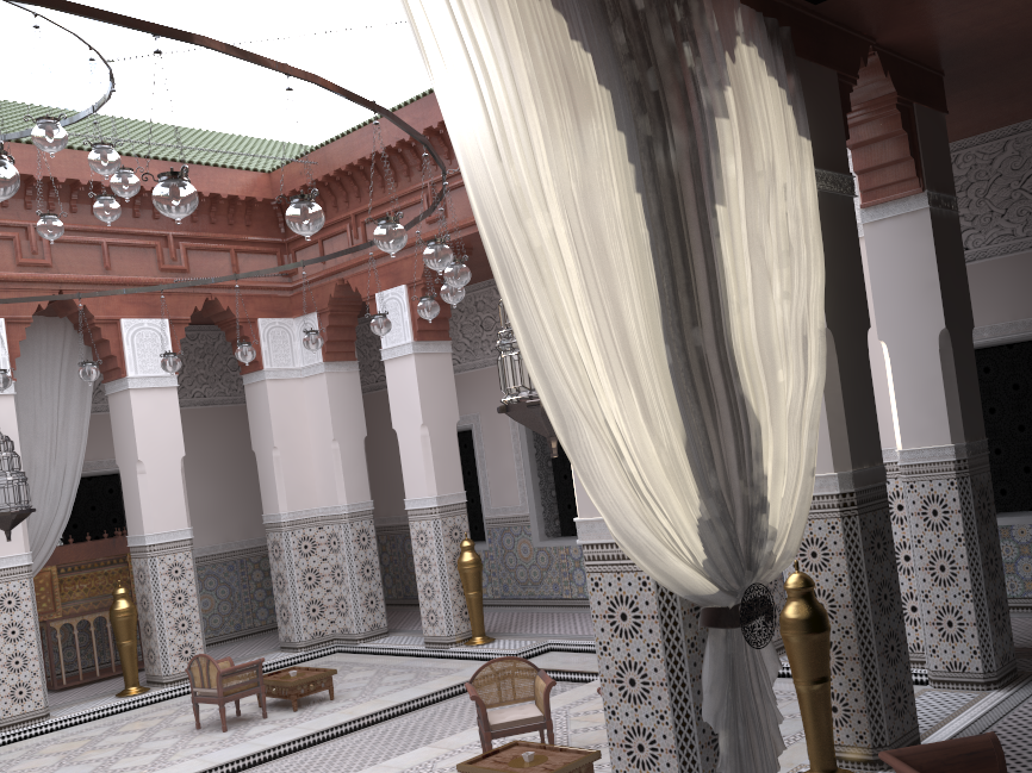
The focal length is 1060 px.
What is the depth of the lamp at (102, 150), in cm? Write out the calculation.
Opposite edges: (111, 71), (120, 169)
Real size ≈ 25.5 cm
Apparent size = √((120 - 111)² + (169 - 71)²) = 98 px
Depth = focal length · real size / apparent size = 1060 · 25.5 / 98 = 275.8 cm
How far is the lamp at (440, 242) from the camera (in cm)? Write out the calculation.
Opposite edges: (426, 150), (430, 269)
Real size ≈ 31.3 cm
Apparent size = √((430 - 426)² + (269 - 150)²) = 119 px
Depth = focal length · real size / apparent size = 1060 · 31.3 / 119 = 278.8 cm
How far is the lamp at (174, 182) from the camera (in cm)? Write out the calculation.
Opposite edges: (154, 49), (195, 209)
Real size ≈ 30.0 cm
Apparent size = √((195 - 154)² + (209 - 49)²) = 165 px
Depth = focal length · real size / apparent size = 1060 · 30.0 / 165 = 192.7 cm
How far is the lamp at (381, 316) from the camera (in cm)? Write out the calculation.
Opposite edges: (369, 251), (389, 331)
Real size ≈ 31.1 cm
Apparent size = √((389 - 369)² + (331 - 251)²) = 82 px
Depth = focal length · real size / apparent size = 1060 · 31.1 / 82 = 402.0 cm
